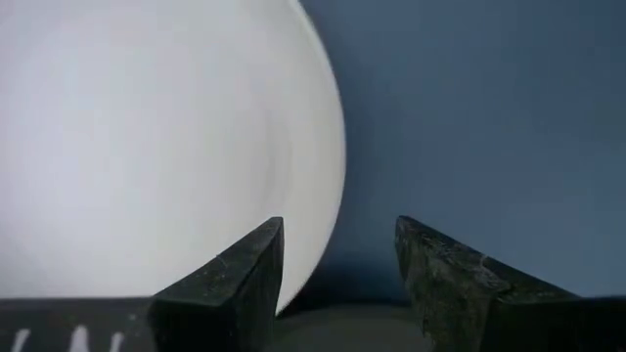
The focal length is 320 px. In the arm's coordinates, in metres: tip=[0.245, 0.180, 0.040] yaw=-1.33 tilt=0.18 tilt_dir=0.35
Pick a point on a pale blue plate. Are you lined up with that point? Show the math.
Pale blue plate: at (147, 147)
Spot straight below the gripper: (339, 204)
Gap right in the image: about -0.089 m
Gap up in the image: about 0.027 m
Image right, in the arm's axes = (cos(yaw), sin(yaw)) = (cos(-1.33), sin(-1.33)) = (0.238, -0.971)
Image up, in the arm's axes = (-sin(yaw), cos(yaw)) = (0.971, 0.238)
Move = gap right * image right + gap up * image up = -0.089 * (0.238, -0.971) + 0.027 * (0.971, 0.238) = (0.005, 0.093) m
Target = tip + move = (0.245, 0.180) + (0.005, 0.093) = (0.250, 0.273) m
Distance to move = sqrt(0.005^2 + 0.093^2) = 0.093 m
Lined up (within 0.02 m)? 0.093 >= 0.02, so no
